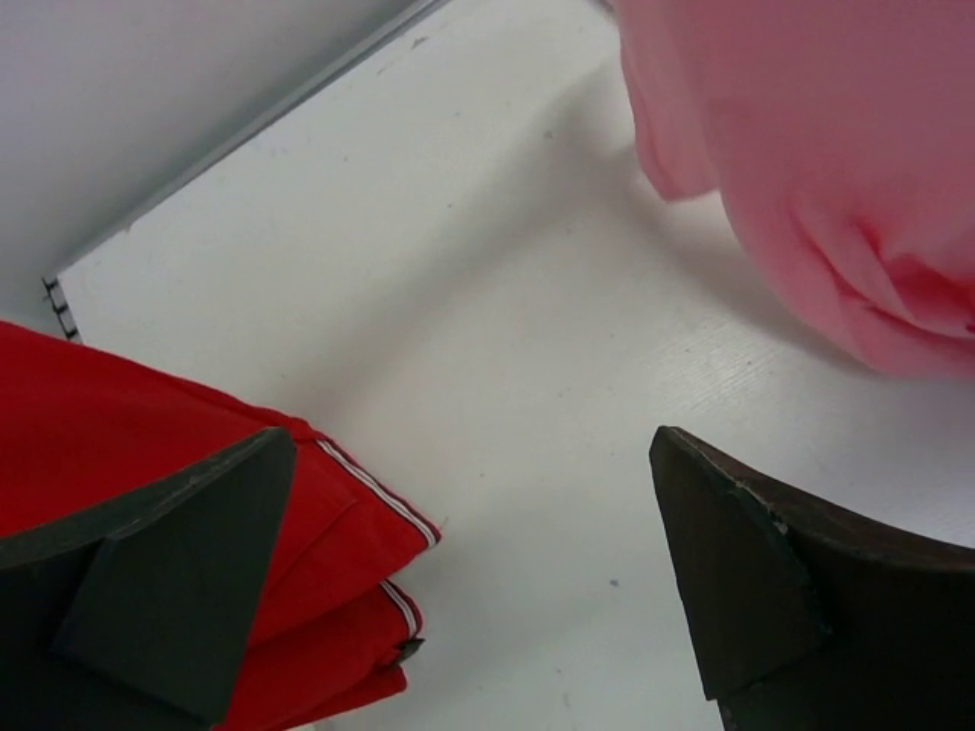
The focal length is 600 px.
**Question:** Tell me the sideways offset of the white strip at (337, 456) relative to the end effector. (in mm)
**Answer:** Roughly 110 millimetres to the left for the white strip at (337, 456).

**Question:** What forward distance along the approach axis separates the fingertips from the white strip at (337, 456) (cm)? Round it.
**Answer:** Estimated 15 centimetres.

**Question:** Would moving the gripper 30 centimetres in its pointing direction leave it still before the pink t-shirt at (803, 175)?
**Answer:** No.

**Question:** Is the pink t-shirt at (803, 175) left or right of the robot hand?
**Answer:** Right, I think.

